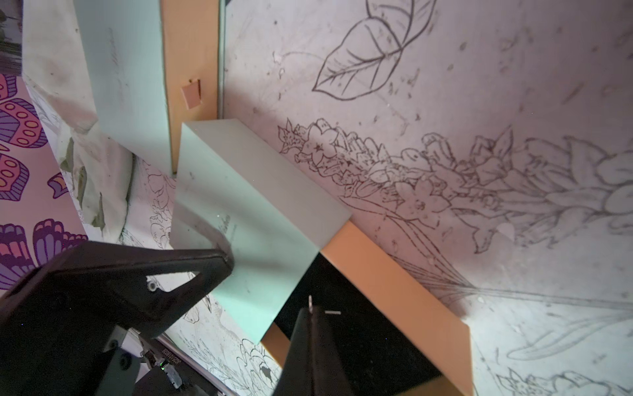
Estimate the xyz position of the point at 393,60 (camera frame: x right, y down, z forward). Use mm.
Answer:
(33, -49, 88)

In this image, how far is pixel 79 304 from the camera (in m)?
0.115

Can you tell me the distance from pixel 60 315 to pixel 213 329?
168 millimetres

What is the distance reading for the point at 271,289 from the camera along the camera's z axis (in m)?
0.112

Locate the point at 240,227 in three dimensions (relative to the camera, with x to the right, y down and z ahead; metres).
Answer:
(-0.035, 0.015, 0.111)

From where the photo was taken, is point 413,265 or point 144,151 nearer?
point 413,265

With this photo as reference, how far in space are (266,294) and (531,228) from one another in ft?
0.379

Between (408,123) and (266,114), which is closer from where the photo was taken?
(408,123)

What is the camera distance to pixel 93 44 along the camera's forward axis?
0.132 m

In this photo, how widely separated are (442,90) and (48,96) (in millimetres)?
313

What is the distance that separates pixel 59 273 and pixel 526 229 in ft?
0.664

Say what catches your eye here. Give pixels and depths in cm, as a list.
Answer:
- pulled-out drawer (394, 291): 9.3 cm

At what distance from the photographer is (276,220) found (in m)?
0.096

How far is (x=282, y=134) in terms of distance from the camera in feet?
0.410

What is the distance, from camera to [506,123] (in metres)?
0.076

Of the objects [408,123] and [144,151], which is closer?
[408,123]

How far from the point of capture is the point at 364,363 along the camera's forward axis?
0.112 meters

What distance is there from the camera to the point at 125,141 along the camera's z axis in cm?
14.6
